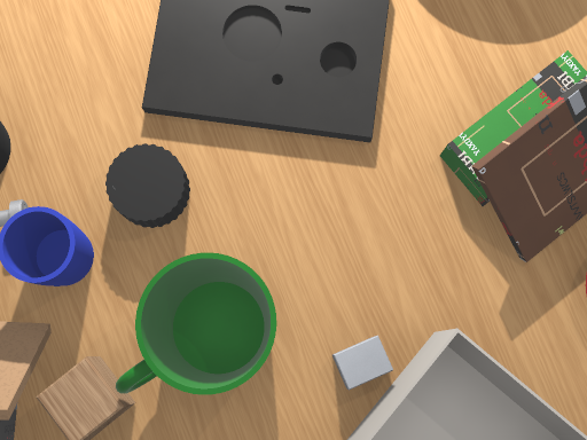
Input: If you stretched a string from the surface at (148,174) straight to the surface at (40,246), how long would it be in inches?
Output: Approx. 4.0 in
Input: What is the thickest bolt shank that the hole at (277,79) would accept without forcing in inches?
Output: Approx. 0.3 in
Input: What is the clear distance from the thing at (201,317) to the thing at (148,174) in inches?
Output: Approx. 1.8 in
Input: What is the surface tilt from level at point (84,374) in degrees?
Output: Approx. 0°
